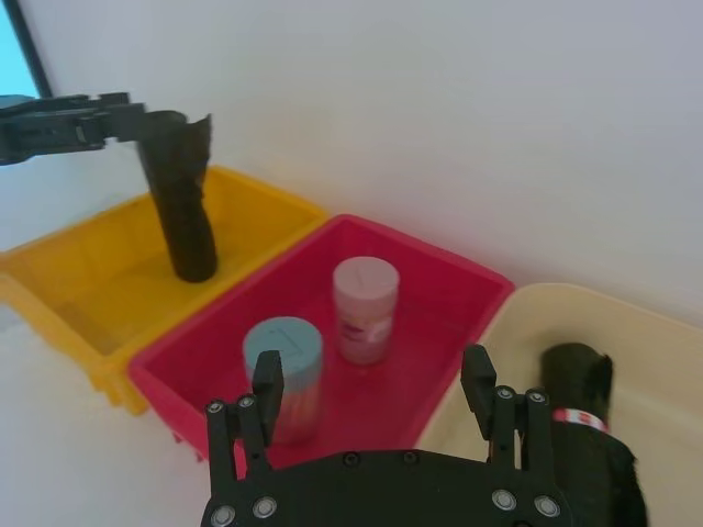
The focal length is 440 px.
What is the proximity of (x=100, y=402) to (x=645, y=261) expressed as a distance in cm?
43.9

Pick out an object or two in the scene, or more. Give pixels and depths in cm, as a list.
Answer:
- garbage bag (593,450): 26.2 cm

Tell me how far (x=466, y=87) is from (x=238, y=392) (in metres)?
0.31

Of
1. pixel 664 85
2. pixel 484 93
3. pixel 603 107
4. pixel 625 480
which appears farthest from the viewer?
pixel 484 93

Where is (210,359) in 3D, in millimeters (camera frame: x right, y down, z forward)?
(-107, 74, 328)

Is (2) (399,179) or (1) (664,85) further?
(2) (399,179)

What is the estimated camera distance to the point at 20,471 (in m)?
0.29

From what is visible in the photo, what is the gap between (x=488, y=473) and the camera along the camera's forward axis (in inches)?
4.15

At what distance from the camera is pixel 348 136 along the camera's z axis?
0.44 metres

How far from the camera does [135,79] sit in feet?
1.99

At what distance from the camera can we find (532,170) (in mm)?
355

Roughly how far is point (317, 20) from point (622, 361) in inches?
15.66

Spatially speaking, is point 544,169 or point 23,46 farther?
point 23,46

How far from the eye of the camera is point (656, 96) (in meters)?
0.28

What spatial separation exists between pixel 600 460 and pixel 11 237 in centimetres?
60.8

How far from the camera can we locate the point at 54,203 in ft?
1.82

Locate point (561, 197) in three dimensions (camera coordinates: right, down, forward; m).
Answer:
(0.171, -0.054, 0.351)

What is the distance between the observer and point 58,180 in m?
0.60
